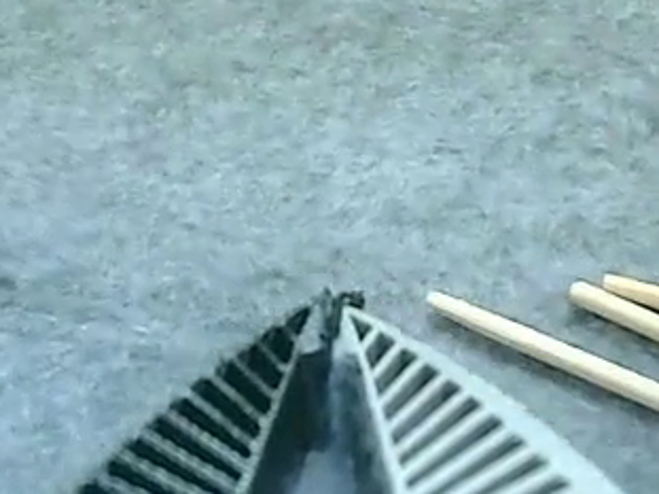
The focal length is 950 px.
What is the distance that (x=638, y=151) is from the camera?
0.250m

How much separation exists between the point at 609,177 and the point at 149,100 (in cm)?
13.4

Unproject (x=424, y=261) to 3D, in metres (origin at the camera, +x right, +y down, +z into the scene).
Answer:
(0.024, 0.004, 0.236)

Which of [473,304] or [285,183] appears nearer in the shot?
[473,304]

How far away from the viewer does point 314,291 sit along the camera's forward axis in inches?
9.26

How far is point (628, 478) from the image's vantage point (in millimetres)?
198

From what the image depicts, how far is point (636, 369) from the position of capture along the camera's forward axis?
212 millimetres

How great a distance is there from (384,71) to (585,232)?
3.18 inches

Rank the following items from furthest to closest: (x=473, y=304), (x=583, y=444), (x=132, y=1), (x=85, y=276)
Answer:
(x=132, y=1)
(x=85, y=276)
(x=473, y=304)
(x=583, y=444)

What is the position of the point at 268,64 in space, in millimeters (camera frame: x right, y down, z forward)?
(-19, -55, 287)

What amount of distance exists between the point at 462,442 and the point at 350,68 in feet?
0.638

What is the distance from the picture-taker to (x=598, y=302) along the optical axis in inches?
8.59

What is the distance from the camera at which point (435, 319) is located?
22.6cm

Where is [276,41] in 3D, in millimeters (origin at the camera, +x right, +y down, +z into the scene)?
(-16, -64, 293)

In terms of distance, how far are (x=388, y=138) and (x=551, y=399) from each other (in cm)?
8.8

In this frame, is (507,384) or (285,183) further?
(285,183)

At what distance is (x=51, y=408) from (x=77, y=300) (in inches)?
1.15

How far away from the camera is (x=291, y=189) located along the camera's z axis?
25.5cm

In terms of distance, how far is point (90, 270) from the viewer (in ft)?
0.813

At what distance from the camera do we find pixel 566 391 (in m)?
0.211

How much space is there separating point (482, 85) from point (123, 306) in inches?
4.59

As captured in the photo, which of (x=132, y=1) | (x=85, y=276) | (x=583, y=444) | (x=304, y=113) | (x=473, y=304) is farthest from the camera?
(x=132, y=1)
